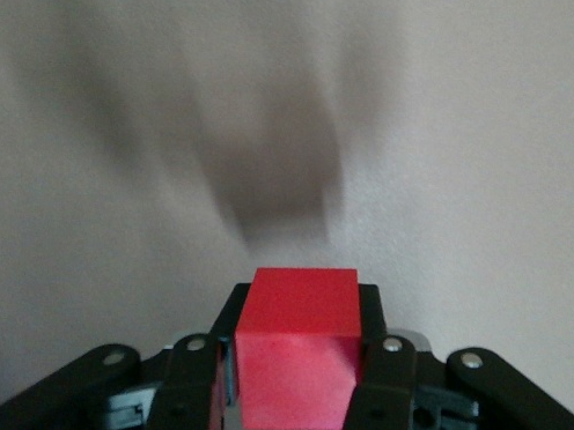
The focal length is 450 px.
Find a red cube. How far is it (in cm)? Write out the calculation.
Position in the image: (299, 356)
Edges: (233, 350), (361, 350)
Apparent size = 361 − 233 = 128 px
Physical size ≈ 3.3 cm
Depth = focal length × physical size ÷ apparent size = 450 × 3.3 ÷ 128 = 11.6 cm
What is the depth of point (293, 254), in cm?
19.9
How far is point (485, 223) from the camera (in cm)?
20.1
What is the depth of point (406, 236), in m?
0.200
